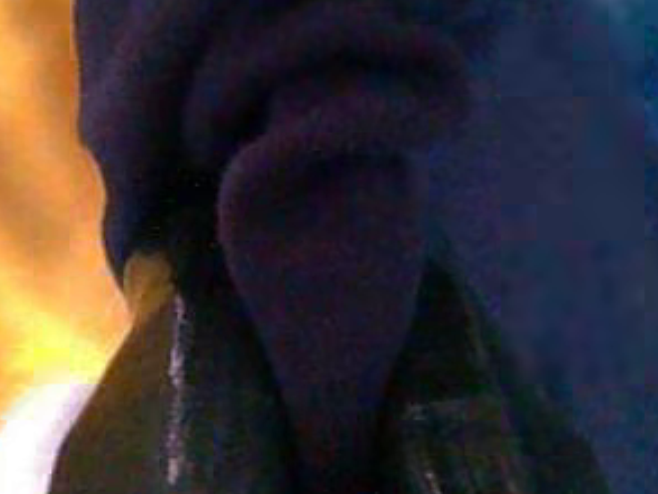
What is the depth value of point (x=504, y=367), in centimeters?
It's about 6.7 cm away.
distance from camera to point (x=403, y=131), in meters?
Point (x=403, y=131) sits about 0.067 m away.
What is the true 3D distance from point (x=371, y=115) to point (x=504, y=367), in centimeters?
Approximately 2.0 cm.
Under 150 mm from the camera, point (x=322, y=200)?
Yes.
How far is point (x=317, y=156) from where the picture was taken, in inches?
Around 2.6 in.
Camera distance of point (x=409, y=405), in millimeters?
Approximately 64 mm.
